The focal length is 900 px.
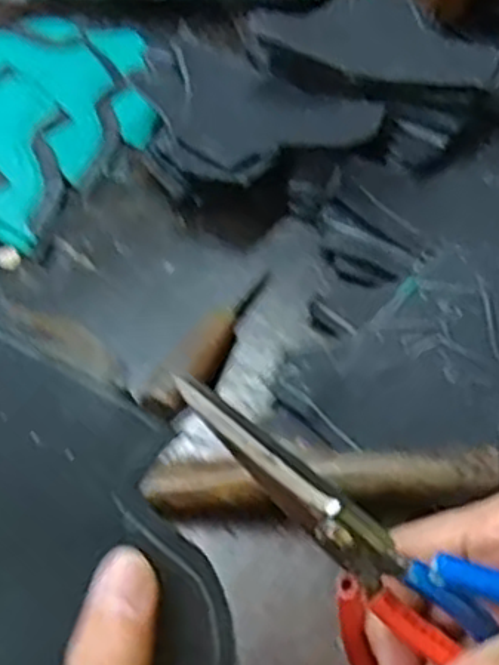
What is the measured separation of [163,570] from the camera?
0.907 feet

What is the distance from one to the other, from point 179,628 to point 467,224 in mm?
294

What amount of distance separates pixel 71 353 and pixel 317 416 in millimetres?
132

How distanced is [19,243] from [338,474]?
0.780 ft

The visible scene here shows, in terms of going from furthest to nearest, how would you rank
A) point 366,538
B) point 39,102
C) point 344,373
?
point 39,102, point 344,373, point 366,538

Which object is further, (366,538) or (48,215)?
(48,215)

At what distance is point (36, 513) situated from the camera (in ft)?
0.90

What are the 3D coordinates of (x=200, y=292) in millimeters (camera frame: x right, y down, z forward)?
(-27, -22, 493)

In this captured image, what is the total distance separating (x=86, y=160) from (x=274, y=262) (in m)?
0.14

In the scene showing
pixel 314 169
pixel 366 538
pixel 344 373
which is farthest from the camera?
pixel 314 169

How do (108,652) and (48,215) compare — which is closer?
(108,652)

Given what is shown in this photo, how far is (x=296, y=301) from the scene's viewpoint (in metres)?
0.49

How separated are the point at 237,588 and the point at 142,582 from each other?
0.12 metres

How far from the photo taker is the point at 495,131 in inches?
21.23

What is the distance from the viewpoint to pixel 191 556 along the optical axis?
0.912ft

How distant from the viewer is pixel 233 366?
0.47 metres

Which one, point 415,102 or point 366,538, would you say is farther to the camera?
point 415,102

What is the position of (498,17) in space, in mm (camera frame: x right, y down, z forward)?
(182, -230, 629)

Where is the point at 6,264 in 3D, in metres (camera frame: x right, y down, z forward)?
(-0.135, -0.038, 0.507)

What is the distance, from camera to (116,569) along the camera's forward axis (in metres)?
0.27

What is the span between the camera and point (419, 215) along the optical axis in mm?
497

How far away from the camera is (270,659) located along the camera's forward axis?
14.46 inches

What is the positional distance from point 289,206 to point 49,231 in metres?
0.14
